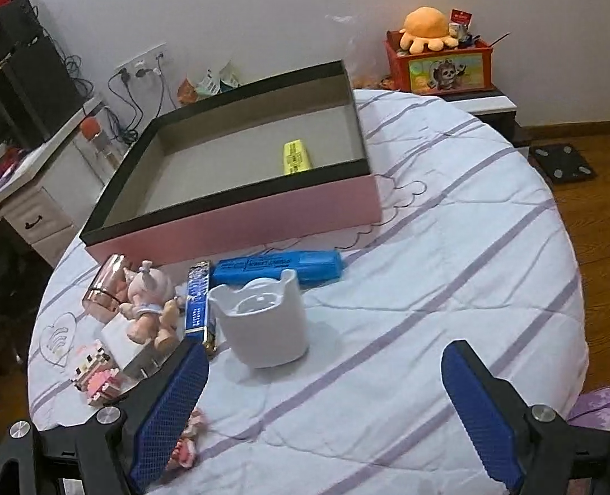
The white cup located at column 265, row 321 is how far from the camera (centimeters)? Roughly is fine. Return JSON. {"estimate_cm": 19}
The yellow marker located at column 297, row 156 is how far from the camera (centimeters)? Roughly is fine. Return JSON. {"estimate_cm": 34}
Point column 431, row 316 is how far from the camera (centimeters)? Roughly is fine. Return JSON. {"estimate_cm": 20}
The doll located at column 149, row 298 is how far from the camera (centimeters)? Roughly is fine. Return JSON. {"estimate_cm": 25}
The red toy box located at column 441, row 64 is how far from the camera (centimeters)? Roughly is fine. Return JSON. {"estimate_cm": 91}
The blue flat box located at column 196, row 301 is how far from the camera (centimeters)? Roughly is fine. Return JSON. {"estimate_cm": 25}
